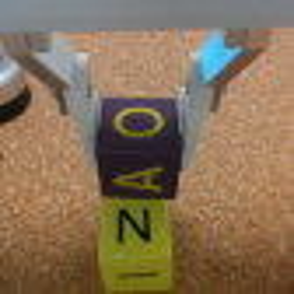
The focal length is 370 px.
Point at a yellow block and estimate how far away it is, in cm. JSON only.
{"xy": [134, 236], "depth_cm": 17.6}
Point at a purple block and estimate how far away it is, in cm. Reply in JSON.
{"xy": [138, 148], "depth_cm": 17.5}
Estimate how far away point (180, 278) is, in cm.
19.5
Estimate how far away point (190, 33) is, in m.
0.381
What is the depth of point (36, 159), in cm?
25.9
